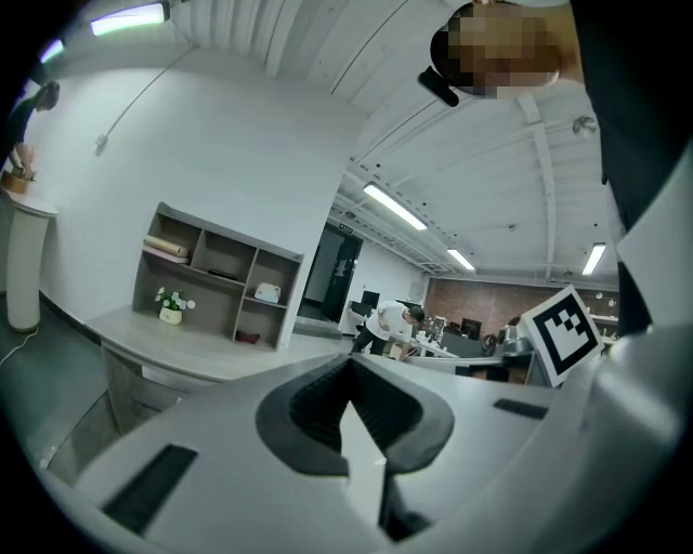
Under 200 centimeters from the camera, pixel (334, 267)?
No
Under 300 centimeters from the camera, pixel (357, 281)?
No
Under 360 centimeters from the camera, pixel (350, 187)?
Yes
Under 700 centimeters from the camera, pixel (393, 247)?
Yes
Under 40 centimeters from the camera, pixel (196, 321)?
No
